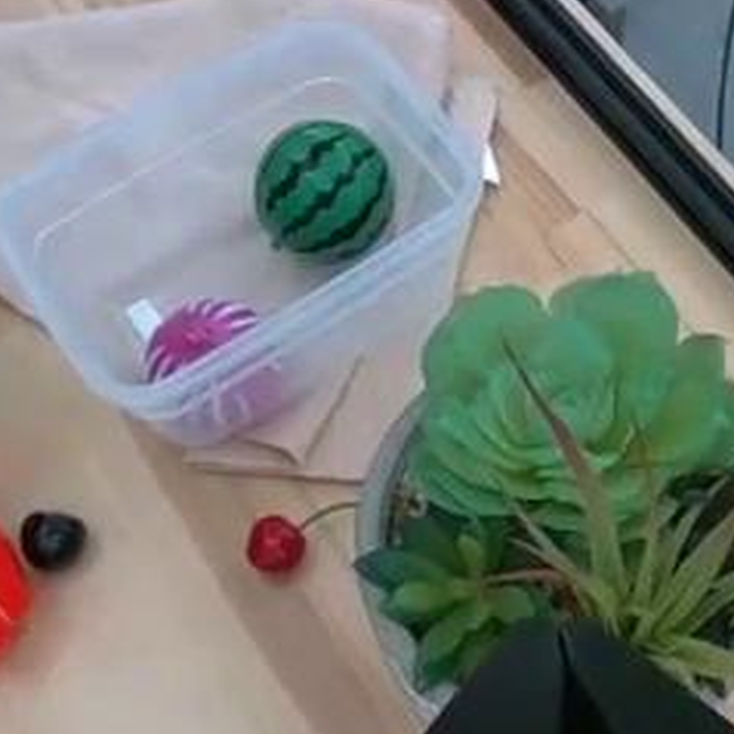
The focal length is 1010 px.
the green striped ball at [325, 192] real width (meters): 0.058
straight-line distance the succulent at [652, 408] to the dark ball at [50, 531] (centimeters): 25.6
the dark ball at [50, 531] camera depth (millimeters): 404
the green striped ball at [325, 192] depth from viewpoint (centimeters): 41.7
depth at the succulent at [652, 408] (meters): 0.279
